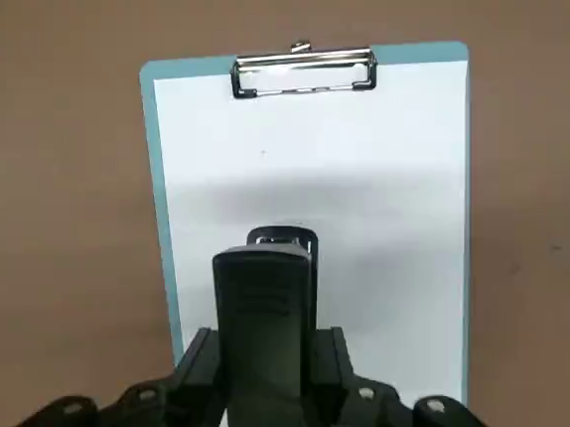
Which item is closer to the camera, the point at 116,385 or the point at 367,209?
the point at 367,209

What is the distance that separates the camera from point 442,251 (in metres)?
0.273

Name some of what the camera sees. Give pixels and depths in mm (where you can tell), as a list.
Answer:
- stapler [264, 322]
- metal clip [304, 71]: 258 mm
- paper [372, 183]: 267 mm

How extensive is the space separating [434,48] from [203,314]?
246 millimetres

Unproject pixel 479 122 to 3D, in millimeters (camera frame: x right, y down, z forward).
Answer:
(134, -63, 262)

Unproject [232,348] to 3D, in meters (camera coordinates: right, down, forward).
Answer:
(-0.017, 0.044, 0.124)

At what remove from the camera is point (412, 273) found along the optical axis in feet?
0.903

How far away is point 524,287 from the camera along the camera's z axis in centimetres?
27.7

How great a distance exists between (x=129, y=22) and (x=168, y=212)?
0.421 ft

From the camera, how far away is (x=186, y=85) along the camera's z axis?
0.262m

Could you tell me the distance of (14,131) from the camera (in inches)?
10.62

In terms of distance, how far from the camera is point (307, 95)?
260mm

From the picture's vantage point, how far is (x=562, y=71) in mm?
257

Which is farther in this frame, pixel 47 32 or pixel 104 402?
pixel 104 402

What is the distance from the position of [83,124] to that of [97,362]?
0.176 m

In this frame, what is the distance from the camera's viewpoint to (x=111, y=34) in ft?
0.855

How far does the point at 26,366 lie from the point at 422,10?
1.261 feet
